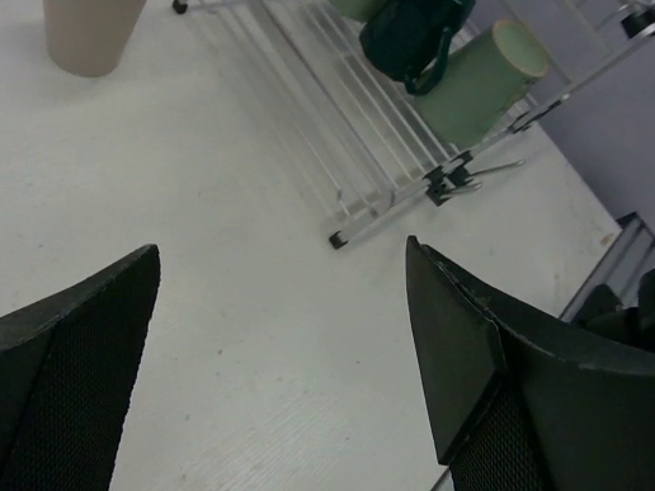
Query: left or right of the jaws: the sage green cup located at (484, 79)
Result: Right
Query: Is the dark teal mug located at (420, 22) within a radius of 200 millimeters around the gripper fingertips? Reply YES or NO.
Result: NO
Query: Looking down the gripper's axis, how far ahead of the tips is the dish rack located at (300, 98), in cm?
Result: ~35.6 centimeters
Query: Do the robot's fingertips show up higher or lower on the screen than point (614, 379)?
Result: Higher
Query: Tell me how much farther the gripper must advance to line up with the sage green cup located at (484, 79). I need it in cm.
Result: ~33.2 centimeters
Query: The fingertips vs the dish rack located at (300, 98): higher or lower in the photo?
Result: Lower
